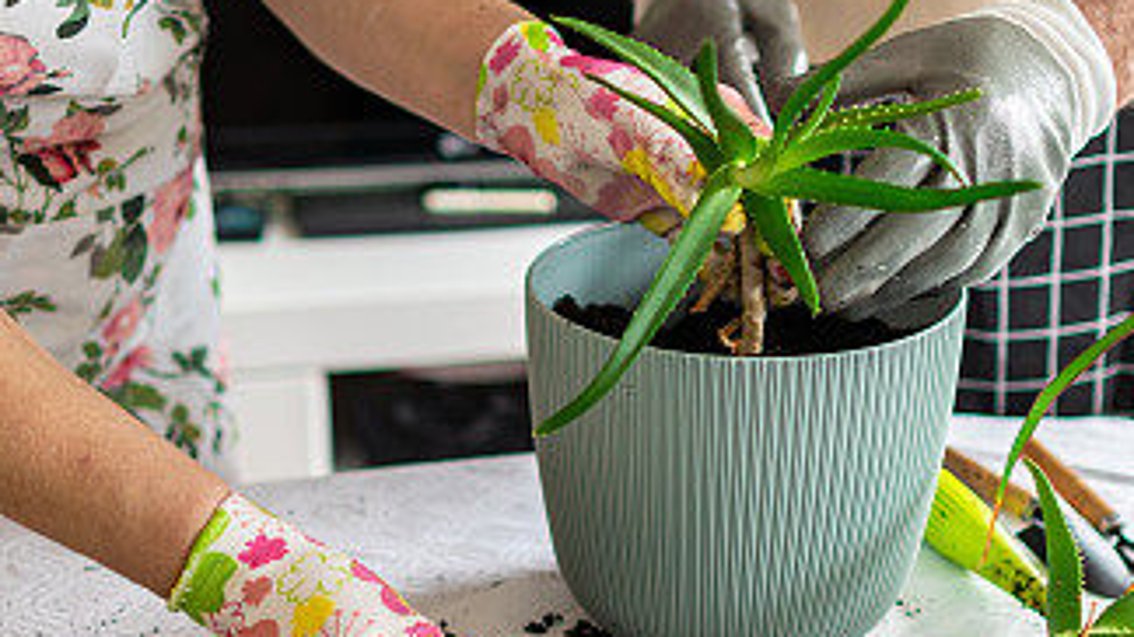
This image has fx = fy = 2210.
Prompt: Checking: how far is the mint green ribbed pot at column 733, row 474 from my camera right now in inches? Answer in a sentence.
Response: From the lens, the mint green ribbed pot at column 733, row 474 is about 40.8 inches away.

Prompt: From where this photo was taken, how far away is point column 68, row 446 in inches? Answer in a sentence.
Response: The distance between the lens and point column 68, row 446 is 39.3 inches.

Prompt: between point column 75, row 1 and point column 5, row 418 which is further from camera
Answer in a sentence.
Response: In this photo, of point column 75, row 1 and point column 5, row 418, the more distant one is point column 75, row 1.

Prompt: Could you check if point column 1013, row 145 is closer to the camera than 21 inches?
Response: no

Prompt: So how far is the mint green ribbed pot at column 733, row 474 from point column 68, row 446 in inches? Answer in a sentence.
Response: The mint green ribbed pot at column 733, row 474 and point column 68, row 446 are 12.0 inches apart.

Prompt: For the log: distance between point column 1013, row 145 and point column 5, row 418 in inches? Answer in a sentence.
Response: Point column 5, row 418 lies at a distance from point column 1013, row 145 of about 20.5 inches.

